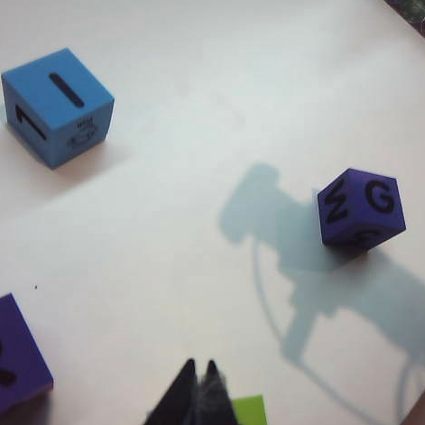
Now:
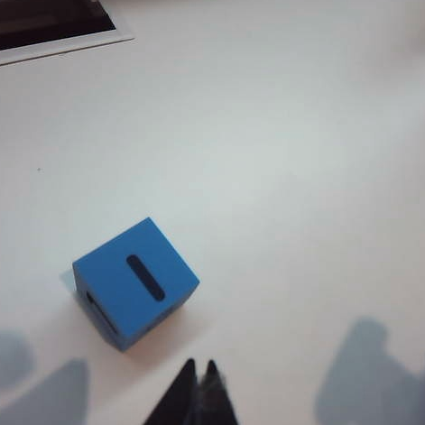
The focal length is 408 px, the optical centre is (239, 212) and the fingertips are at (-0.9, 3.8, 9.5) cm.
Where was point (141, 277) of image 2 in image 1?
[62, 90]
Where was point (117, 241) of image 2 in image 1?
[39, 62]
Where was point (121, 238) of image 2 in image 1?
[43, 61]
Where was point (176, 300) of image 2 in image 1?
[94, 108]
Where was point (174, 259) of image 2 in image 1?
[91, 80]
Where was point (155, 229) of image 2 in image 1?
[73, 57]
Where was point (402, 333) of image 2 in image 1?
[292, 174]
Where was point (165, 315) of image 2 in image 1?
[86, 124]
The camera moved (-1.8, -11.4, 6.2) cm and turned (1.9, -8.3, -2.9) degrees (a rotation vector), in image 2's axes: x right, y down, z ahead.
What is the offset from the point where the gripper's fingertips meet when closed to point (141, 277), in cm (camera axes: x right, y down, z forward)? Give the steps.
In image 1: (62, 90)
Lens distortion: small
Without the rotation = (62, 90) rotated by (-1.9, 8.3, 2.9) degrees = (135, 103)
Parallax in y = 103 − 277 = -174 px
Pixels from centre = 103 − 212 = -109 px
Depth = (focal length × move down − pixels from centre × move ahead) ÷ parallax = (408 × (-11.4) − (-109) × 6.2) ÷ (-174) = (-4651.2 − (-675.8)) ÷ (-174) = -3975.4 ÷ (-174) = 22.8 cm
Right of the camera = (x − centre x) × depth ÷ focal length = (141 − 239) × 22.8 ÷ 408 = -5.5 cm
Down from the camera = (y − centre y) × depth ÷ focal length = (277 − 212) × 22.8 ÷ 408 = 3.6 cm
From the fingertips = (right, down, depth) − fingertips = (-5.5, 3.6, 22.8) − (-0.9, 3.8, 9.5) = (-4.6, -0.2, 13.3) cm
Would closing now pinch that exact spot? no
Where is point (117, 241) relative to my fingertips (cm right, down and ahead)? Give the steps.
In image 1: (39, 62)
Lens distortion: small
Without the rotation = (39, 62) rotated by (-1.9, 8.3, 2.9) degrees = (116, 77)
Parallax in y = 77 − 241 = -164 px
Pixels from centre = 77 − 212 = -135 px
Depth = (focal length × move down − pixels from centre × move ahead) ÷ parallax = (408 × (-11.4) − (-135) × 6.2) ÷ (-164) = (-4651.2 − (-837)) ÷ (-164) = -3814.2 ÷ (-164) = 23.3 cm
Right of the camera = (x − centre x) × depth ÷ focal length = (117 − 239) × 23.3 ÷ 408 = -7.0 cm
Down from the camera = (y − centre y) × depth ÷ focal length = (241 − 212) × 23.3 ÷ 408 = 1.7 cm
From the fingertips = (right, down, depth) − fingertips = (-7.0, 1.7, 23.3) − (-0.9, 3.8, 9.5) = (-6.1, -2.1, 13.8) cm
Would closing now pinch that exact spot? no
